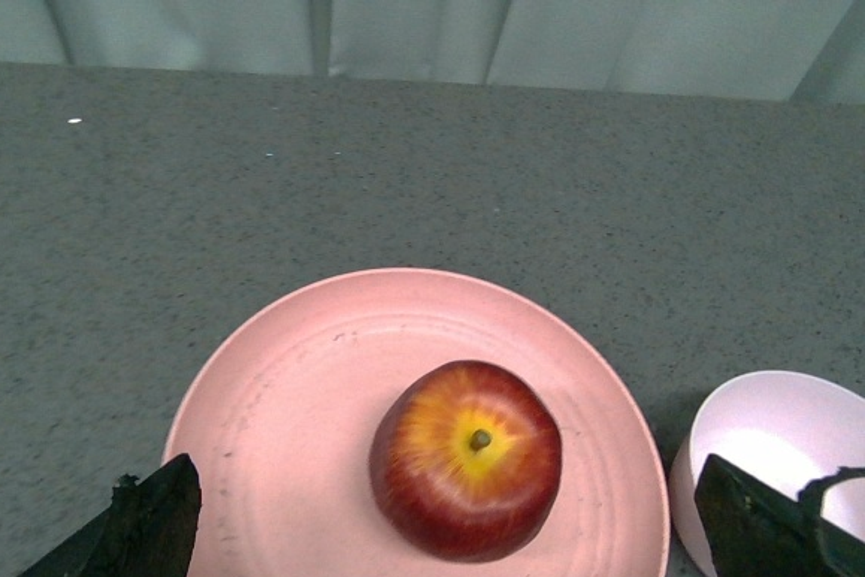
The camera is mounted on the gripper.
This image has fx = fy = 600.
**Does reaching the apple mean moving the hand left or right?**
right

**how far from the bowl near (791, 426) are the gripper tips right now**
approx. 28.4 centimeters

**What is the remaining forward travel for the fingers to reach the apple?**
approx. 9.9 centimeters

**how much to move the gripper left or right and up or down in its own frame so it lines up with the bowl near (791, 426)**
right by 19.9 centimeters, then down by 11.2 centimeters

